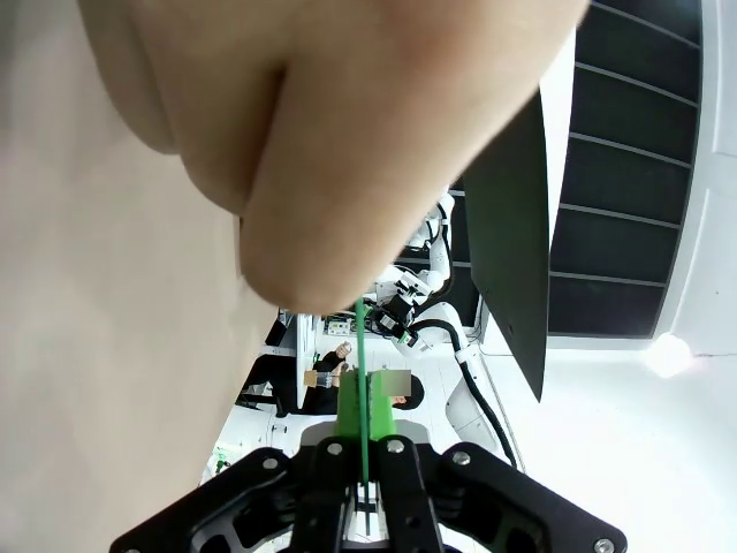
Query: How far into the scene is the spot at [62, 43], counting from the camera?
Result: 18.4 centimeters.
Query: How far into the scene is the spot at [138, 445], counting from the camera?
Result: 33.4 centimeters.
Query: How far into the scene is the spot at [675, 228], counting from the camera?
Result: 459.1 centimeters.
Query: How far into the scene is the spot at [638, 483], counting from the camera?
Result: 304.0 centimeters.
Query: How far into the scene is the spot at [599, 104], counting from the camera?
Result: 401.0 centimeters.
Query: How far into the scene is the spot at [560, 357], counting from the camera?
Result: 500.3 centimeters.
